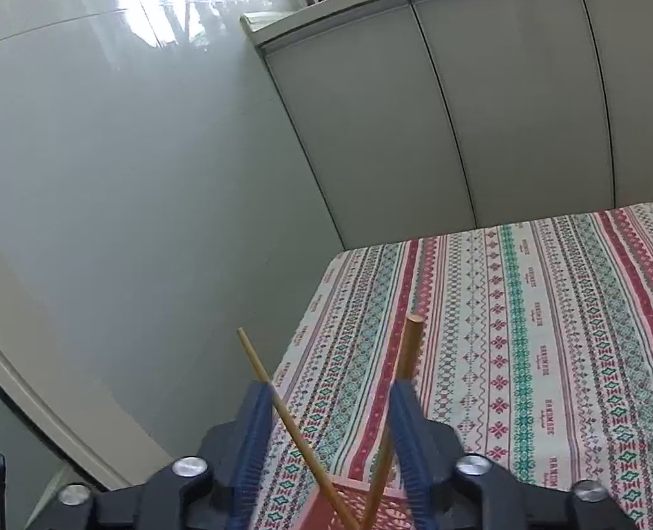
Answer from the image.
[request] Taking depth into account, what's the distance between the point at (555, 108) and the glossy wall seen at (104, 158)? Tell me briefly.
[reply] roughly 94.4cm
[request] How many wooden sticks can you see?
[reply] Two wooden sticks
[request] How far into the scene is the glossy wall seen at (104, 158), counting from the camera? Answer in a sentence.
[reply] It's about 51.1cm away.
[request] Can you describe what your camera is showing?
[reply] Your two dark gripper fingers are in front of a pink basket with wooden sticks poking out of it, on a patterned striped cloth beside shiny grey surfaces.
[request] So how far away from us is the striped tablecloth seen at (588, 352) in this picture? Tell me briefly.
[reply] 34.1cm.
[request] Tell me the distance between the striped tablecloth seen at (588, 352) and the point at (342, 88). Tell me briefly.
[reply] Best guess: 83.6cm.
